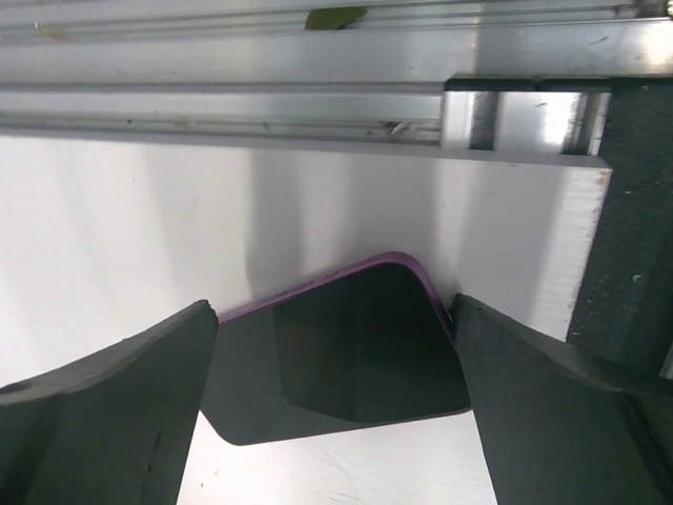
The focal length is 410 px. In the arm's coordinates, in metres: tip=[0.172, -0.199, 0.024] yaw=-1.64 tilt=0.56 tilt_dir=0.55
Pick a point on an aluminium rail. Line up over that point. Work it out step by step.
Aluminium rail: pixel (315, 116)
Where the gripper would land: (341, 295)
Error right in the image ≈ -0.014 m
Error up in the image ≈ 0.063 m
Image right, in the arm's axes = (cos(yaw), sin(yaw)) = (cos(-1.64), sin(-1.64)) = (-0.069, -0.998)
Image up, in the arm's axes = (-sin(yaw), cos(yaw)) = (0.998, -0.069)
Move = error right * image right + error up * image up = -0.014 * (-0.069, -0.998) + 0.063 * (0.998, -0.069) = (0.064, 0.010) m
New position = tip + move = (0.172, -0.199) + (0.064, 0.010) = (0.236, -0.189) m
Length of the move = sqrt(0.064^2 + 0.010^2) = 0.065 m
Lined up before moving (within 0.02 m)? 0.065 >= 0.02, so no
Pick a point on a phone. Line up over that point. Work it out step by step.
Phone: pixel (358, 347)
Where the gripper would land: (341, 295)
Error right in the image ≈ 0.007 m
Error up in the image ≈ -0.023 m
Image right, in the arm's axes = (cos(yaw), sin(yaw)) = (cos(-1.64), sin(-1.64)) = (-0.069, -0.998)
Image up, in the arm's axes = (-sin(yaw), cos(yaw)) = (0.998, -0.069)
Move = error right * image right + error up * image up = 0.007 * (-0.069, -0.998) + (-0.023) * (0.998, -0.069) = (-0.023, -0.005) m
New position = tip + move = (0.172, -0.199) + (-0.023, -0.005) = (0.149, -0.204) m
Length of the move = sqrt((-0.023)^2 + (-0.005)^2) = 0.024 m
Lined up before moving (within 0.02 m)? 0.024 >= 0.02, so no
